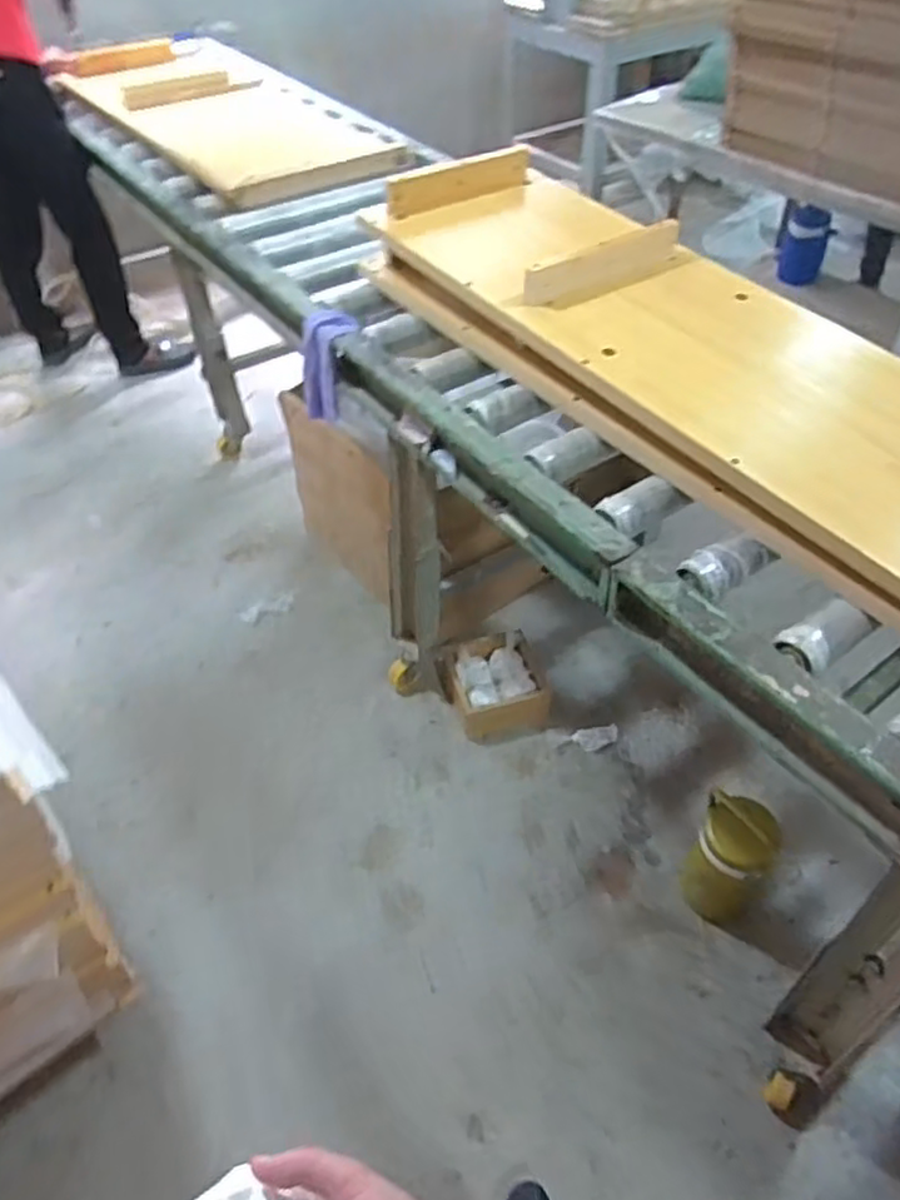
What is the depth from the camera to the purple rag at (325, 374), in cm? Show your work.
Edge pixels: (336, 310), (309, 415)
True size across the view ~ 19.8 cm
Size in pixels = sqrt((336 - 309)**2 + (415 - 310)**2) = 108 px
Focal length ~ 810 px
Distance from the camera = focal length * true size / size in pixels = 810 * 19.8 / 108 = 148.5 cm
